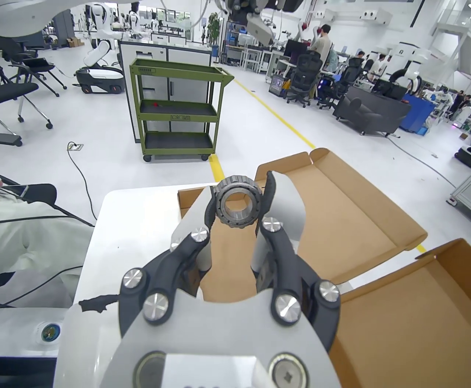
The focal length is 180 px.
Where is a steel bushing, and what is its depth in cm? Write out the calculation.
Position in the image: (241, 185)
Edge pixels: (238, 175), (238, 227)
Apparent size = 227 − 175 = 52 px
True size ≈ 4.0 cm
Distance from the camera = focal length × true size ÷ apparent size = 180 × 4.0 ÷ 52 = 13.8 cm
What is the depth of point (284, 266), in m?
0.070
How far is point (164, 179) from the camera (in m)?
1.388
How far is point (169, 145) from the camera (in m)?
1.539
